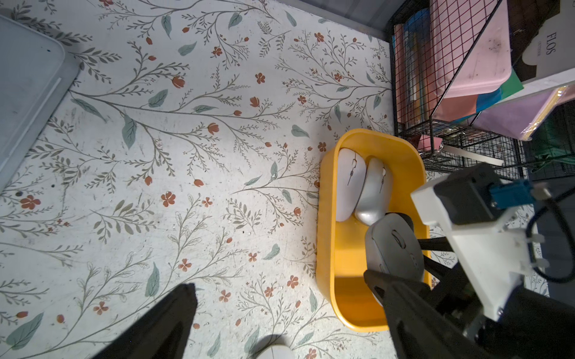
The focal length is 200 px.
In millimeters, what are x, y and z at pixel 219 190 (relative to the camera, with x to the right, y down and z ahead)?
(-91, 14, 274)

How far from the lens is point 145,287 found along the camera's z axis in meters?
0.23

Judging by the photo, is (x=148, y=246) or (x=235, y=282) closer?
(x=148, y=246)

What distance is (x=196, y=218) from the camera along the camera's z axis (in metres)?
0.26

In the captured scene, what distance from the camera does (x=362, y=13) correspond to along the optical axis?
1.361 feet

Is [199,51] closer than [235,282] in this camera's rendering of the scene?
No

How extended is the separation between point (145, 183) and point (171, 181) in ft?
0.09

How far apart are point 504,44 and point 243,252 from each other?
1.476 feet

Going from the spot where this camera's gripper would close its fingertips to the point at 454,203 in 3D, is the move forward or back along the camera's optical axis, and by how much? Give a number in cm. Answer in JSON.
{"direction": "forward", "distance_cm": 3.8}

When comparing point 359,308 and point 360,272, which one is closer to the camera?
point 359,308

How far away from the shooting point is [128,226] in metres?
0.24

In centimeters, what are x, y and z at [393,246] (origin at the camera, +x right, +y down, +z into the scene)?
(11.1, 6.4, 21.0)

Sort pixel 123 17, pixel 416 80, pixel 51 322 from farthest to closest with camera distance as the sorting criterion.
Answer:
pixel 416 80, pixel 123 17, pixel 51 322

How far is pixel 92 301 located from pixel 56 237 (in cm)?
7.4

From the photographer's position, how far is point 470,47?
0.29 metres

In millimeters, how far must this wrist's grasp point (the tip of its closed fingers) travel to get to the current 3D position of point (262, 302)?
207

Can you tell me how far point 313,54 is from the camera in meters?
0.36

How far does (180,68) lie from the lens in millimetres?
280

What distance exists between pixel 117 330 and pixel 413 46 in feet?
1.95

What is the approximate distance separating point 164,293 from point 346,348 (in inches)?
10.43

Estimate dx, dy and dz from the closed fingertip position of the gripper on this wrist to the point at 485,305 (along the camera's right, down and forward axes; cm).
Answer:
(12.6, 2.4, 3.2)

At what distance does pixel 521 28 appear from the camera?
293 mm

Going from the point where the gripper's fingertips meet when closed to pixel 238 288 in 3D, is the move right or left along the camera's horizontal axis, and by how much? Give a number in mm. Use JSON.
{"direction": "left", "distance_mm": 63}

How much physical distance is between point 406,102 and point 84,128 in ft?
1.60

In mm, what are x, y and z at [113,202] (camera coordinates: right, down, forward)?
(-201, 24, 234)

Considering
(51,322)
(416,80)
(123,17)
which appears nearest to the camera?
(51,322)

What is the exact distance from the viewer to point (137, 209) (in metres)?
0.24
